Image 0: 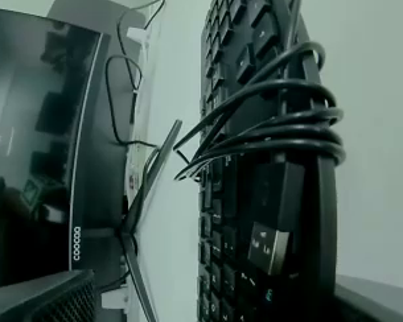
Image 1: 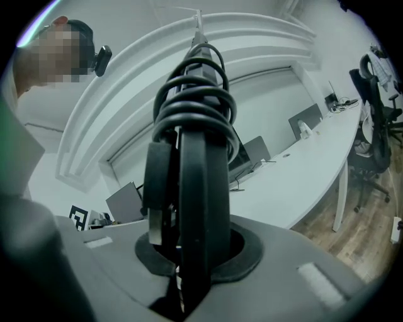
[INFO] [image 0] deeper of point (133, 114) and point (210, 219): point (133, 114)
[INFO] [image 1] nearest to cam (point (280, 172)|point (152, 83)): point (280, 172)
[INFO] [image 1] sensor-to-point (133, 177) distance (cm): 115.4
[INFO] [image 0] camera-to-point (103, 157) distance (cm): 32.6
